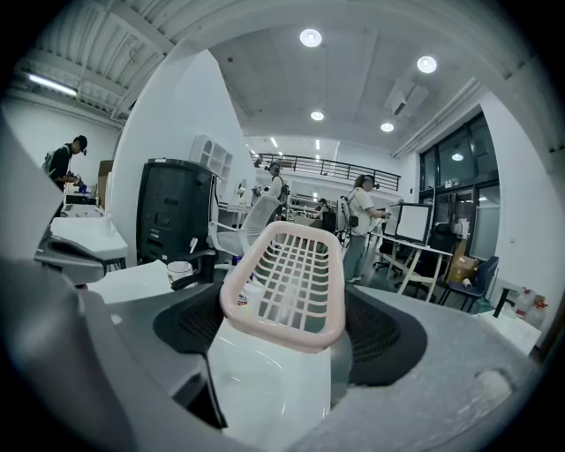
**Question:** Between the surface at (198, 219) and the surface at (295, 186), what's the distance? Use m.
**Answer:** approximately 5.62 meters

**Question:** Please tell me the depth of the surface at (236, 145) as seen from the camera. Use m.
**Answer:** approximately 3.05 meters

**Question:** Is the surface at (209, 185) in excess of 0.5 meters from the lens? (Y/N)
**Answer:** Y

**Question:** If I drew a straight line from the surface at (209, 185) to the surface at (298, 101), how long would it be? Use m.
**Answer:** approximately 5.70 meters

